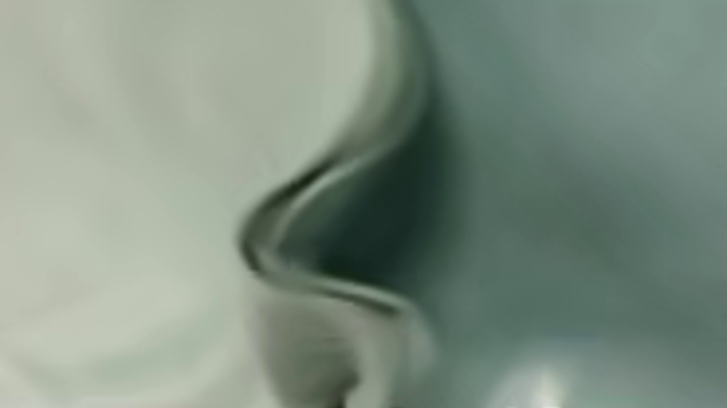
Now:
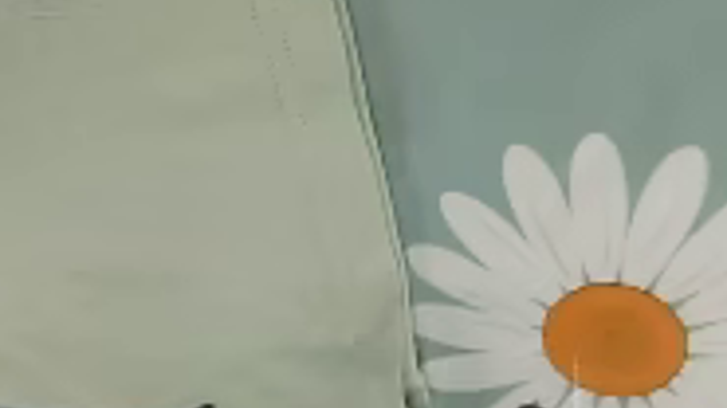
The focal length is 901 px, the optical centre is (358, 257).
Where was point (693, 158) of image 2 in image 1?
out of view
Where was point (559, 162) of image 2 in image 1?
out of view
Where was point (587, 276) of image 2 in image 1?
out of view
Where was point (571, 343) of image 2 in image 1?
out of view
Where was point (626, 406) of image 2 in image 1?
out of view
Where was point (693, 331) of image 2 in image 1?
out of view
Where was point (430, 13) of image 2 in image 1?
out of view
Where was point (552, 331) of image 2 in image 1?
out of view
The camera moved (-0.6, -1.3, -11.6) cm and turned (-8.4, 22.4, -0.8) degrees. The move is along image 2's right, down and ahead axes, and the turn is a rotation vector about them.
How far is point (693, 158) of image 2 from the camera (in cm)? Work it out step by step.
Match in image 1: out of view, so can't triangulate
Depth ≈ 22.0 cm
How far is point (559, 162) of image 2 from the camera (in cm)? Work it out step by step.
Match in image 1: out of view, so can't triangulate
Depth ≈ 23.1 cm
